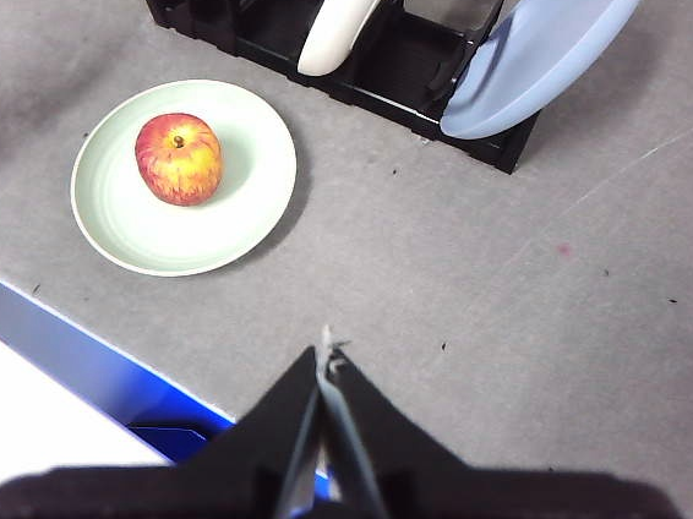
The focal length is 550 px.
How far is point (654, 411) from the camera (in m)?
0.411
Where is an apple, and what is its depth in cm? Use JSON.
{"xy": [176, 148], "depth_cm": 44.3}
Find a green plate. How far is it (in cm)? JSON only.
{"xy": [158, 238], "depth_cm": 48.3}
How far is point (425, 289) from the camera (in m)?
0.458
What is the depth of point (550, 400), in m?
0.419
